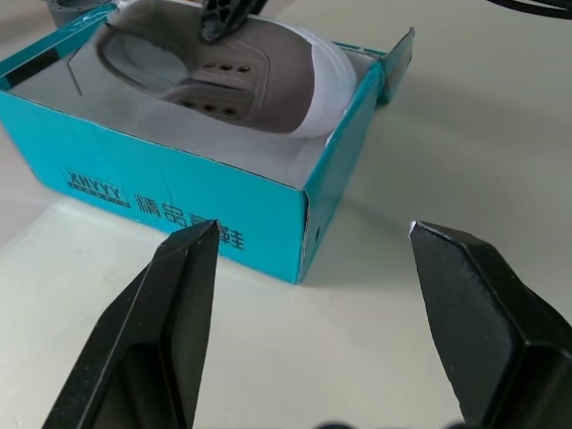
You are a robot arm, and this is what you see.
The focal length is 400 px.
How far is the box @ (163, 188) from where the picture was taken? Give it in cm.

20.0 cm

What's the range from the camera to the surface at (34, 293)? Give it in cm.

21.2 cm

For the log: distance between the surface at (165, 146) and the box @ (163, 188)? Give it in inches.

1.2 in

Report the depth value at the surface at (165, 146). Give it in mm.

177 mm

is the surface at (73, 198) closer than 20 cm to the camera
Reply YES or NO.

NO

